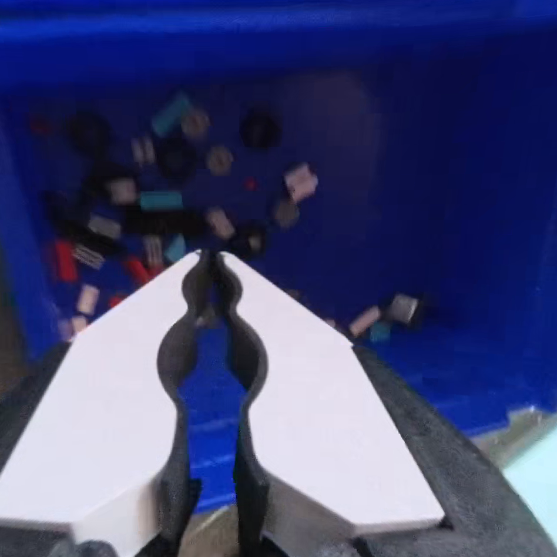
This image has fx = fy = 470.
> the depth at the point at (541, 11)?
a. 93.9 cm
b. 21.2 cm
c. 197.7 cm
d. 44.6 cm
b. 21.2 cm
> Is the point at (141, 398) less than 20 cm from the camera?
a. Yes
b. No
a. Yes
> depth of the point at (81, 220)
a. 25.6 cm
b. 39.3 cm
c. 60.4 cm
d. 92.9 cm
a. 25.6 cm
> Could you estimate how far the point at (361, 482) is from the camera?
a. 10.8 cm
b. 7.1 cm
b. 7.1 cm
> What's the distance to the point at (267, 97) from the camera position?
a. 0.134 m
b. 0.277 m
b. 0.277 m
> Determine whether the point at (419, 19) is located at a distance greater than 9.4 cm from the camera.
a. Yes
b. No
a. Yes
